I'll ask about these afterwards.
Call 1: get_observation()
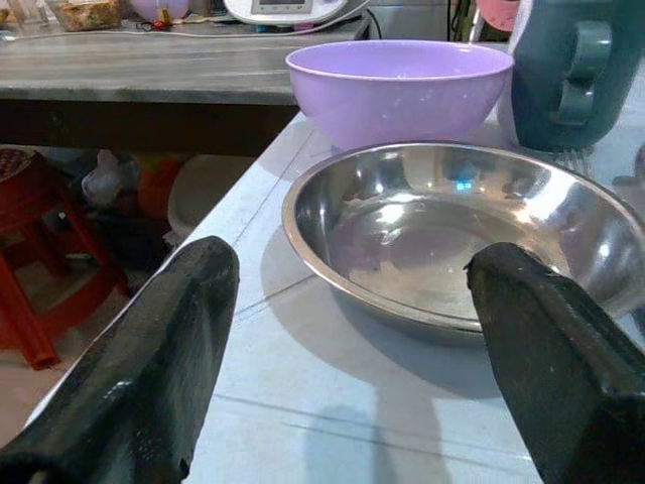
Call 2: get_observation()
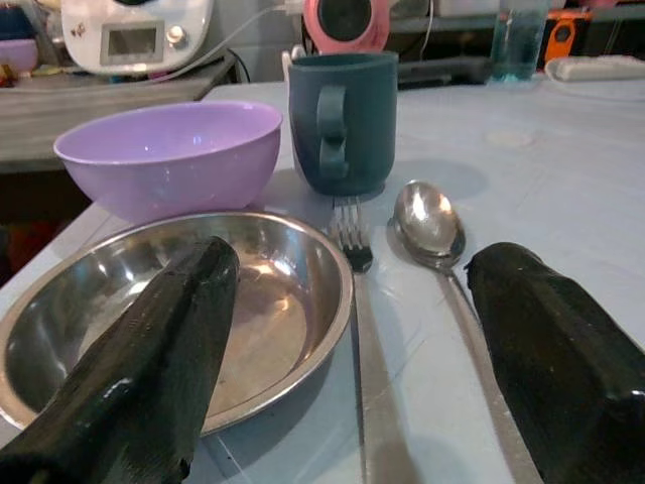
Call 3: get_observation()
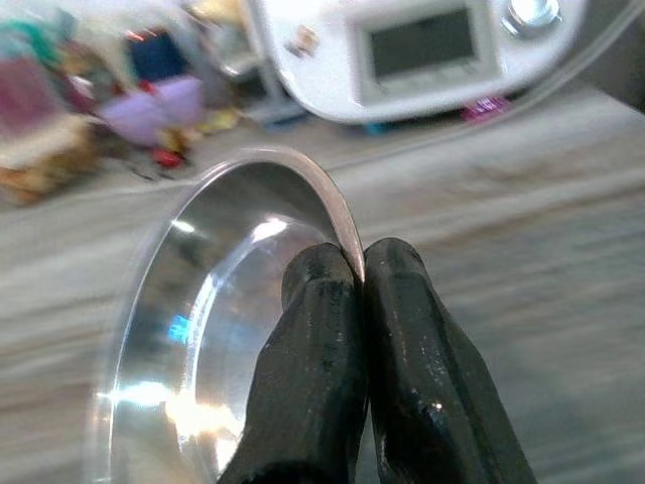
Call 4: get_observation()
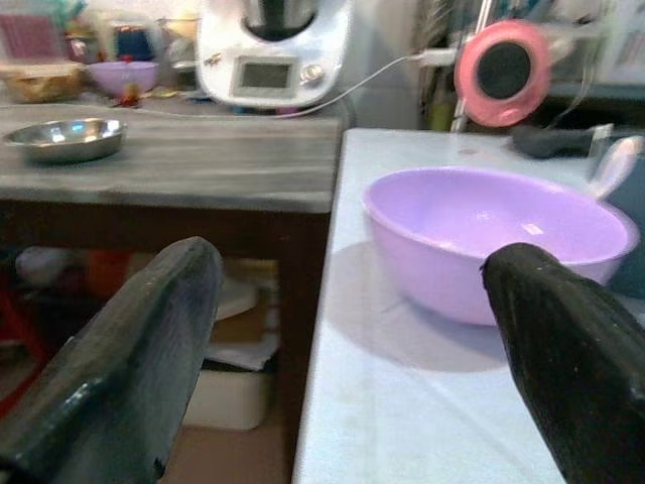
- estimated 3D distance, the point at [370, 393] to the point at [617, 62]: 71.0 cm
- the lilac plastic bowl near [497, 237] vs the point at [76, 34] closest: The lilac plastic bowl near [497, 237]
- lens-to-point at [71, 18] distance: 93.6 cm
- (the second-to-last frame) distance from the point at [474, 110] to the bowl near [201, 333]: 28.0 cm
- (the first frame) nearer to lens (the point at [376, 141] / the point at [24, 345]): The point at [376, 141]
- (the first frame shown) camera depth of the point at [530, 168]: 20.9 cm
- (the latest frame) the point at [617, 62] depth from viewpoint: 63.5 cm
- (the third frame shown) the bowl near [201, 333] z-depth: 18.4 cm
